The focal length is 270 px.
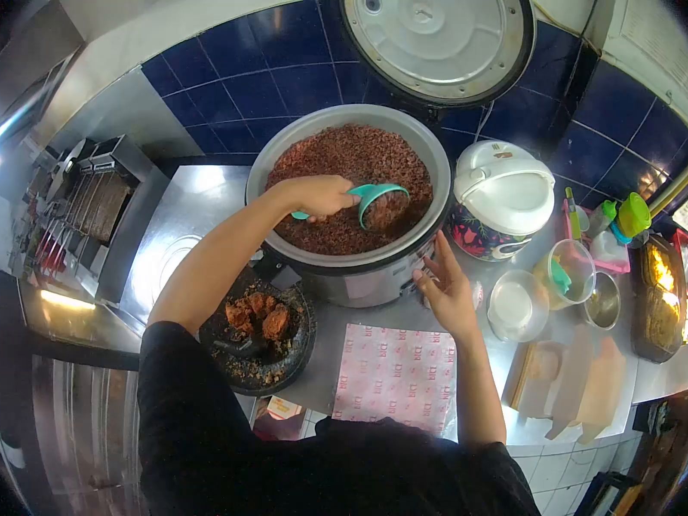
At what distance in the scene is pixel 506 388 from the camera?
0.52m

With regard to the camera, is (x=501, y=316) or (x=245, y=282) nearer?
(x=501, y=316)

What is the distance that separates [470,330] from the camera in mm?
338

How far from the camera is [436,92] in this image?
1.276 ft

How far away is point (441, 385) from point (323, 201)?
493 mm

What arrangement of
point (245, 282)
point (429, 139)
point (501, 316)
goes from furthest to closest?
point (245, 282) → point (501, 316) → point (429, 139)

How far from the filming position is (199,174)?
108.6 cm

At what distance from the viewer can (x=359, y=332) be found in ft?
2.05

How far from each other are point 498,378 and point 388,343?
1.013ft

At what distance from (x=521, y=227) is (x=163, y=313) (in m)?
0.60

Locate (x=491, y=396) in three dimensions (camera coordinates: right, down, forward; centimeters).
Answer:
(22.6, 21.3, 32.2)

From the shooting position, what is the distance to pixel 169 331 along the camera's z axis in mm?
247

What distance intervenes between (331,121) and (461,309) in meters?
0.45

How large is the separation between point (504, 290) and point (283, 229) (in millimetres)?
526

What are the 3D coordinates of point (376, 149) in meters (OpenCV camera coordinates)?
(0.070, -0.231, 0.530)

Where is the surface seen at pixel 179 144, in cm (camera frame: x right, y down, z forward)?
(-78.4, -53.8, 100.3)

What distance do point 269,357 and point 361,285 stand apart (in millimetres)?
292

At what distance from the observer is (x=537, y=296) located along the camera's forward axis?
1.731 ft

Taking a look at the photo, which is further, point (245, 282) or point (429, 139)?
point (245, 282)

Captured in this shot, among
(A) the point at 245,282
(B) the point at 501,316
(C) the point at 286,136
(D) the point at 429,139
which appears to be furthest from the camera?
(A) the point at 245,282

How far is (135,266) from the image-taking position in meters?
0.84

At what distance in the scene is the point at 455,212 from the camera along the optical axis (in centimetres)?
57.2

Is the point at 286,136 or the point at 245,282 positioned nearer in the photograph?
the point at 286,136
